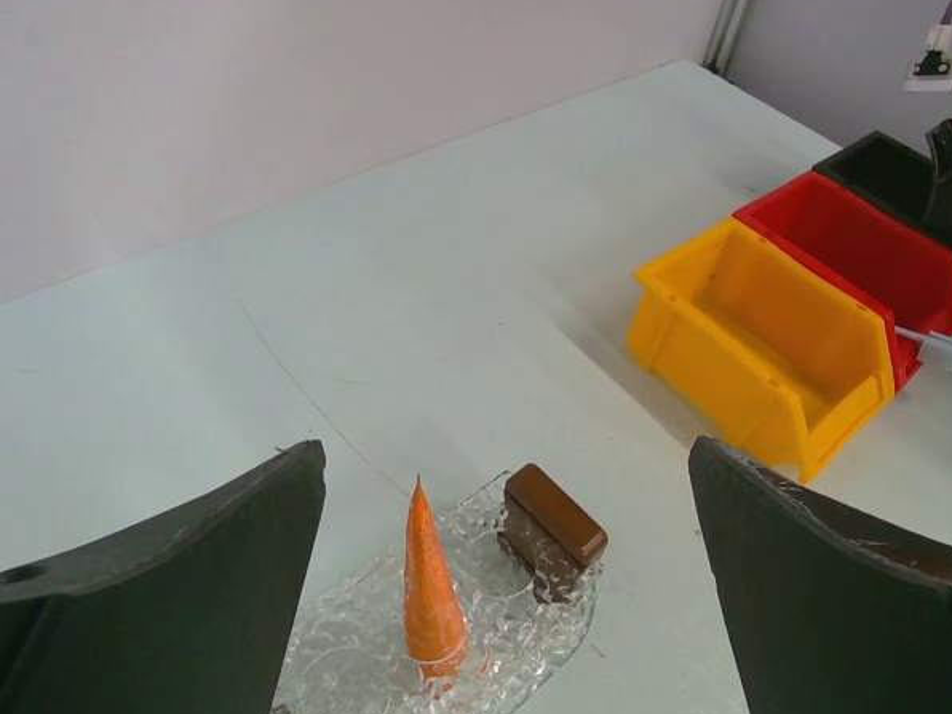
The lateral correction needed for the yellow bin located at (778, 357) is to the right.
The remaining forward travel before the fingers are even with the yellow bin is 25.1 centimeters.
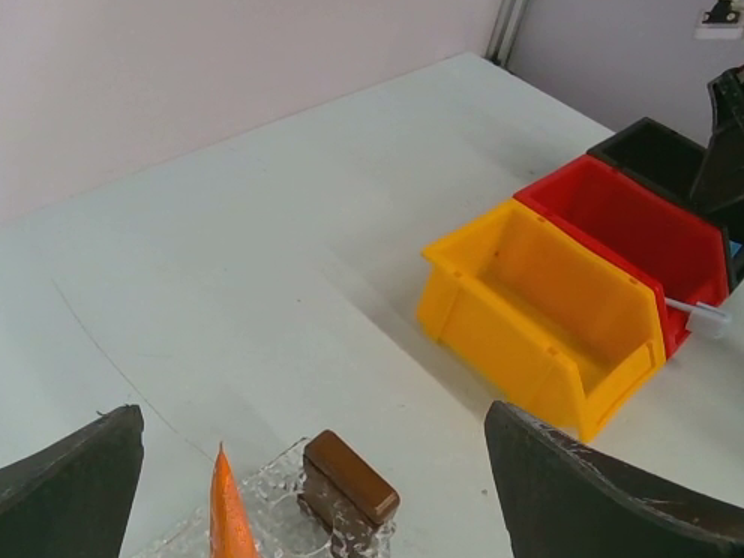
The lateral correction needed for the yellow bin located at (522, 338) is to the right.
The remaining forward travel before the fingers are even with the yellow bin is 17.9 centimeters.
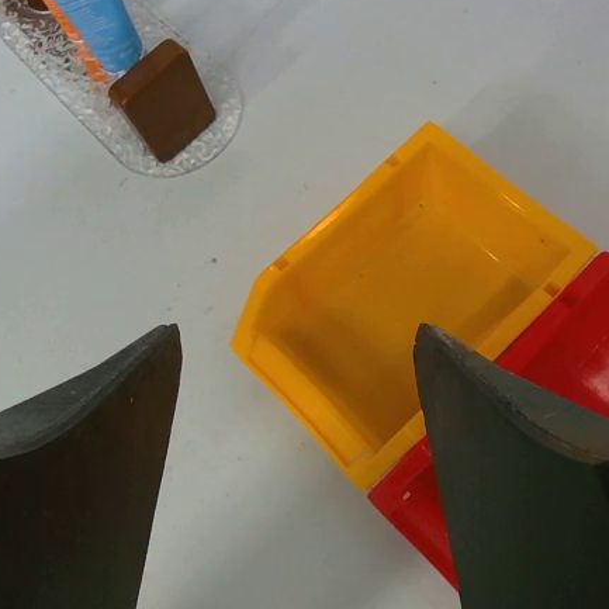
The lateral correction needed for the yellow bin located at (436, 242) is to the right.
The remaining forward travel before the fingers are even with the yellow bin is 17.5 centimeters.
